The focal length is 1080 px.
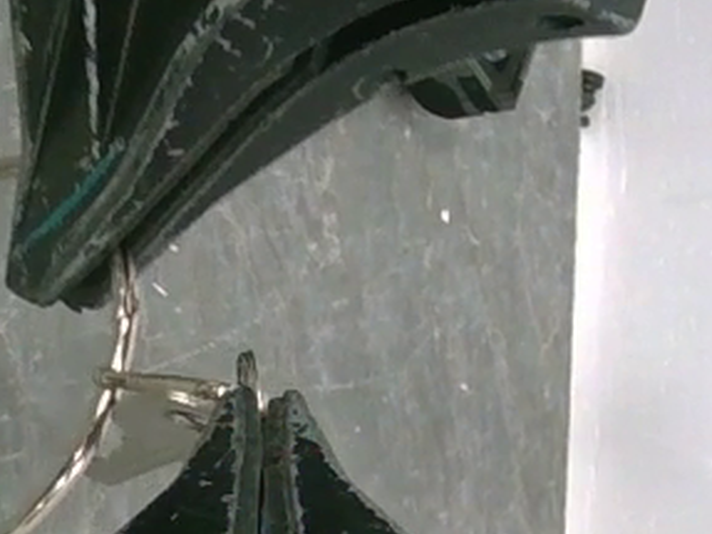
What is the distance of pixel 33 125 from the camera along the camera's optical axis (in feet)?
0.64

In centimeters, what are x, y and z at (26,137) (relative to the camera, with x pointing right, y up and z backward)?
(-6.1, 2.4, -19.5)

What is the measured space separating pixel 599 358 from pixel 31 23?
595mm

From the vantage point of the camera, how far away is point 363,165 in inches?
21.82

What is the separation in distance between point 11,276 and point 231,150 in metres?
0.06

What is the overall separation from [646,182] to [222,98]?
0.61 metres

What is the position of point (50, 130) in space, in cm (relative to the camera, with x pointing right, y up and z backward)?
(-5.6, 2.5, -19.2)

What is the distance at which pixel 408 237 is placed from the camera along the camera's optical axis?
1.904ft

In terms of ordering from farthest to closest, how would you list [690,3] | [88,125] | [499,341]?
[690,3] > [499,341] > [88,125]

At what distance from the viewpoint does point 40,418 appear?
0.40 meters

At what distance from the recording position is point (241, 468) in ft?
0.36

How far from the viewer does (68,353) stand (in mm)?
410

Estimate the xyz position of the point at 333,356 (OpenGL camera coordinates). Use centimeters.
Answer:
(-1.2, -4.4, -53.3)

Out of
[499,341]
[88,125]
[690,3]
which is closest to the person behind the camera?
[88,125]

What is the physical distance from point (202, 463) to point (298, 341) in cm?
40.2

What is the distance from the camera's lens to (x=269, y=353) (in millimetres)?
497

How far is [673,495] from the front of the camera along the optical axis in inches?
27.42

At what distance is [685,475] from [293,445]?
2.049 feet

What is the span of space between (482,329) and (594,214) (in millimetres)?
154

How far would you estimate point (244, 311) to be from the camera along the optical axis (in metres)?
0.48

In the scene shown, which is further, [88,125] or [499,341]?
[499,341]
